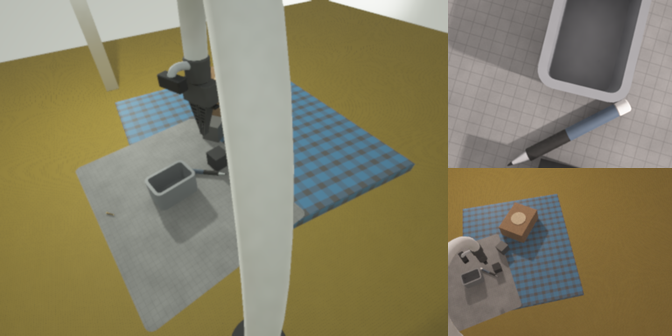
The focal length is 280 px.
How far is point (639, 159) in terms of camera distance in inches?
10.18

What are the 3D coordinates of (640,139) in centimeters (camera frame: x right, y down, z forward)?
(7.5, 5.1, 25.9)

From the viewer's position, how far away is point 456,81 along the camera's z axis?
0.856ft

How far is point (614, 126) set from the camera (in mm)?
259

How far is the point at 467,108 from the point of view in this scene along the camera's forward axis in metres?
0.26

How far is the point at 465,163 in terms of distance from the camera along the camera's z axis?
261 millimetres

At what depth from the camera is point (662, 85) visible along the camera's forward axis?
258 millimetres

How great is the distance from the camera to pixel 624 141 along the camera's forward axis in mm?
259

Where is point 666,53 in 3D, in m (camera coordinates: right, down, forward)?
(0.101, -0.029, 0.259)

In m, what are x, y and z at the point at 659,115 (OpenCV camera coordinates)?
(0.093, 0.029, 0.258)

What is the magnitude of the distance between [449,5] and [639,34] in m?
0.17

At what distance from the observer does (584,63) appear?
0.26 m

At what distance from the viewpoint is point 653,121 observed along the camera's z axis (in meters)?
0.26
